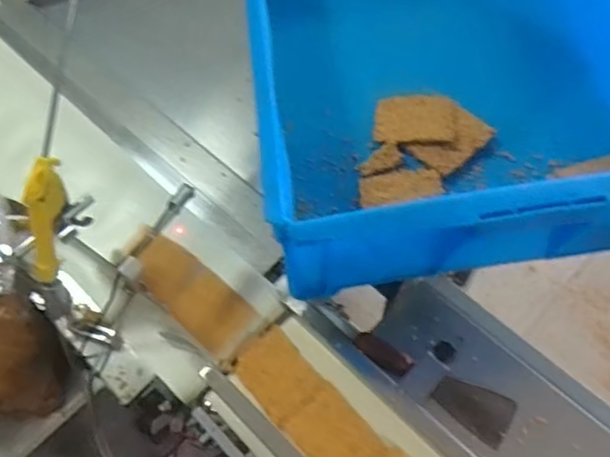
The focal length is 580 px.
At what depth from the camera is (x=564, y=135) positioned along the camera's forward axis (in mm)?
674

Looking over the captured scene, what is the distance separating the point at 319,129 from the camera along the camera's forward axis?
0.684m

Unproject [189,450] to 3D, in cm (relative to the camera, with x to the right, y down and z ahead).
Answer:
(-21.1, 40.5, 106.5)

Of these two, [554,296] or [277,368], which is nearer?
[277,368]

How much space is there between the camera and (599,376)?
4.319ft

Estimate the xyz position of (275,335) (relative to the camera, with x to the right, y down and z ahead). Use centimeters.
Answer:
(-3.4, 12.1, 66.0)

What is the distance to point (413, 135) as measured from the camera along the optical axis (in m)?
0.658

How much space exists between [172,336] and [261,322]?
0.101 m

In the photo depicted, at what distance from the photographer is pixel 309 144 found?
26.55 inches

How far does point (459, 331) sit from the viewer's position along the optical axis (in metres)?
0.654

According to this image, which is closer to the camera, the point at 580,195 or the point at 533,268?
the point at 580,195

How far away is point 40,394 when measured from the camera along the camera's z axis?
734mm

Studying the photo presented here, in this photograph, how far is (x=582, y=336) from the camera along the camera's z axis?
4.535ft

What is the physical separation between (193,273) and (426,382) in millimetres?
297

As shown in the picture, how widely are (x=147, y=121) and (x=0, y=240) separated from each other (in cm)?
28.2

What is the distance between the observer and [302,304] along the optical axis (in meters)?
0.667

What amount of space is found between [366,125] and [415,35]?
18.2 cm

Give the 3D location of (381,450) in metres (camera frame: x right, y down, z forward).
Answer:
(0.078, 0.225, 0.591)

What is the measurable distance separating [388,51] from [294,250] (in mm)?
397

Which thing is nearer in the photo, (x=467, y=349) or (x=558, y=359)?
(x=467, y=349)

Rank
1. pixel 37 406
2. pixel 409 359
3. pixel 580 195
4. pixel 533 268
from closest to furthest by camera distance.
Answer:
pixel 580 195 → pixel 409 359 → pixel 37 406 → pixel 533 268

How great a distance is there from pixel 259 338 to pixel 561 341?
98.4cm

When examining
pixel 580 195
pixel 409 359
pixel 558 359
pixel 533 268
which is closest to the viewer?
pixel 580 195
